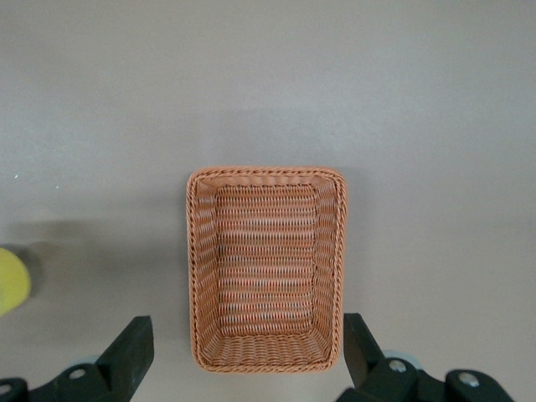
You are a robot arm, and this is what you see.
1. How far ahead, along the approach direction, is the basket from the gripper fingers? [cm] A rough figure will do. Just the number.
40
